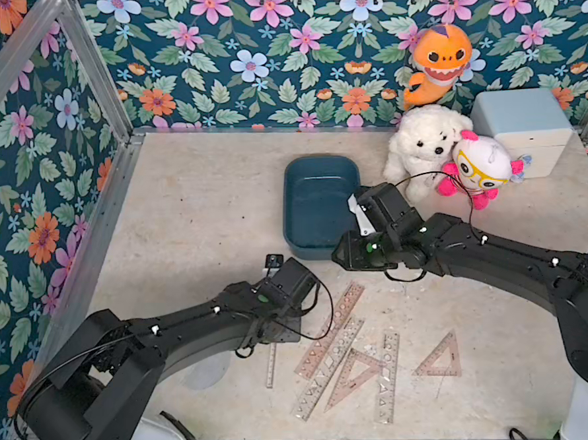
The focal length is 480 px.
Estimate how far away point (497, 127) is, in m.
1.016
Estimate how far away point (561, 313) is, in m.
0.494
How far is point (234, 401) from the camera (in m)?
0.830
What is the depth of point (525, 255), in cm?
56.2
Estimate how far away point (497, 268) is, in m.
0.576
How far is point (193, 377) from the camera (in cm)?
85.3
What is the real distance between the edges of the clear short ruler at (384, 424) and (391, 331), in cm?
15.3
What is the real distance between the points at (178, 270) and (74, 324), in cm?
21.2
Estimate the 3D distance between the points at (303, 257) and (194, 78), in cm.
50.6
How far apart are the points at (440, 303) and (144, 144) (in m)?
0.801
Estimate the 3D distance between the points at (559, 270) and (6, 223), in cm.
88.7
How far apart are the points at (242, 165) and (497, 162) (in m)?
0.581
